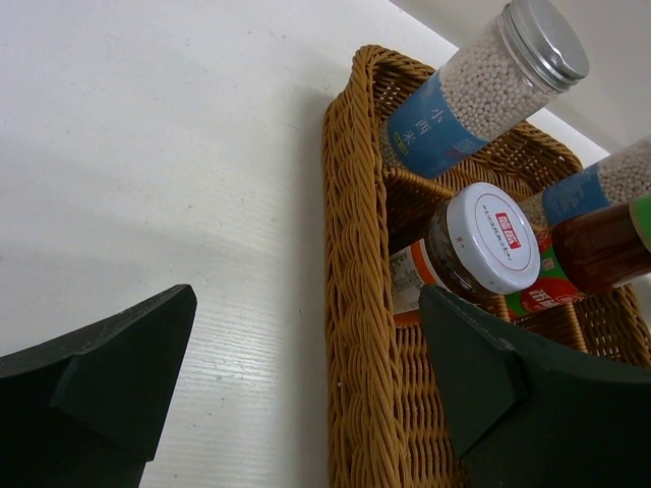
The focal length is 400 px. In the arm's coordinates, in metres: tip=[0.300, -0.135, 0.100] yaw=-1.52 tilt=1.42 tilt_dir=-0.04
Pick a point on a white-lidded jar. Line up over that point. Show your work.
White-lidded jar: at (488, 239)
Where the gripper would land: (225, 349)
Offset right in the picture ~ 0.094 m
Offset up in the picture ~ 0.043 m
Picture right, in the arm's axes = (cos(yaw), sin(yaw)) = (cos(-1.52), sin(-1.52)) = (0.051, -0.999)
Picture up, in the arm's axes = (-sin(yaw), cos(yaw)) = (0.999, 0.051)
Move = offset right * picture right + offset up * picture up = 0.094 * (0.051, -0.999) + 0.043 * (0.999, 0.051) = (0.048, -0.092) m
Target = tip + move = (0.300, -0.135) + (0.048, -0.092) = (0.348, -0.227) m
Length of the move = sqrt(0.048**2 + (-0.092)**2) = 0.104 m
Lined up before the move (within 0.02 m)? 0.104 >= 0.02, so no
